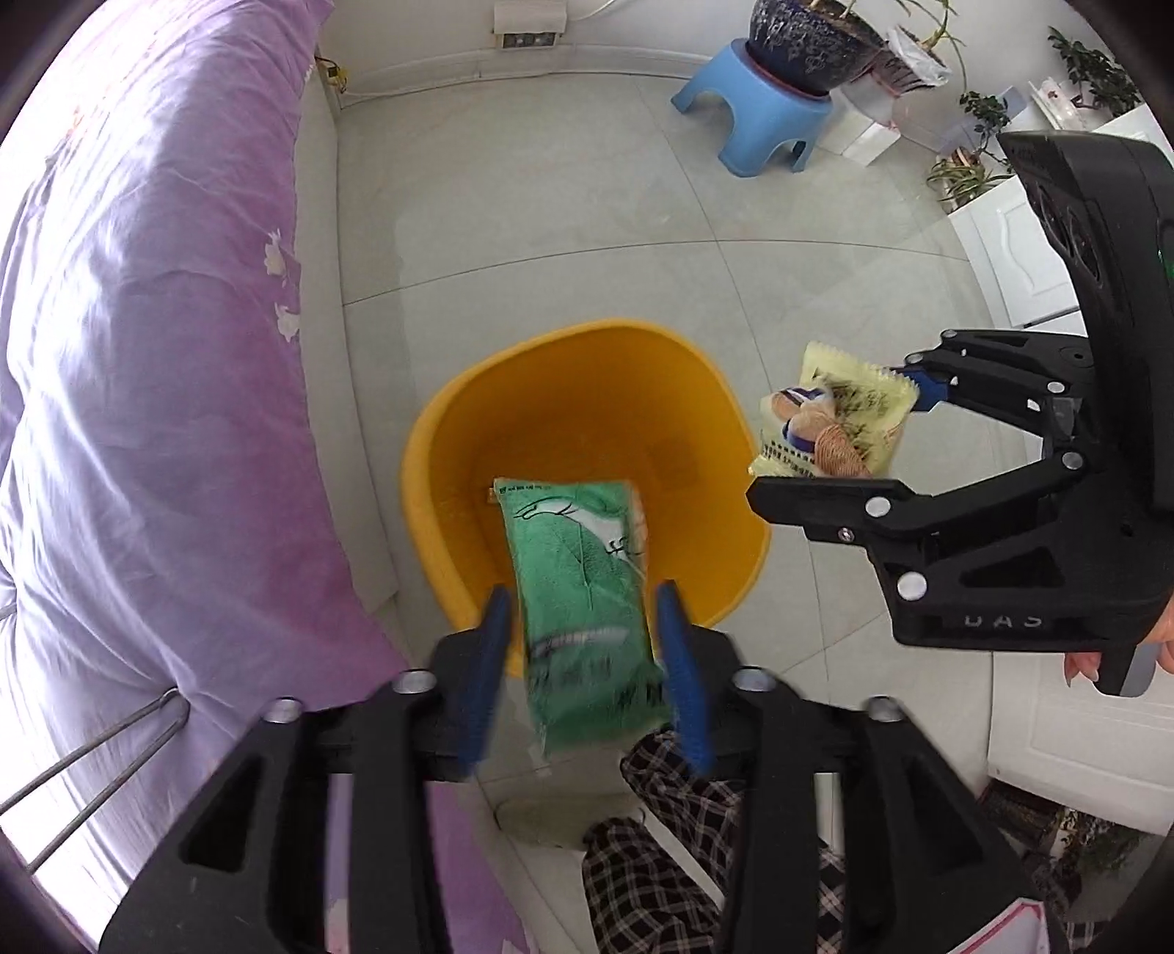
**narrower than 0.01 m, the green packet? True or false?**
False.

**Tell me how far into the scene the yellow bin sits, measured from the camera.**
0.394 m.

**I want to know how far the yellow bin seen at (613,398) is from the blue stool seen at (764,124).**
0.717 m.

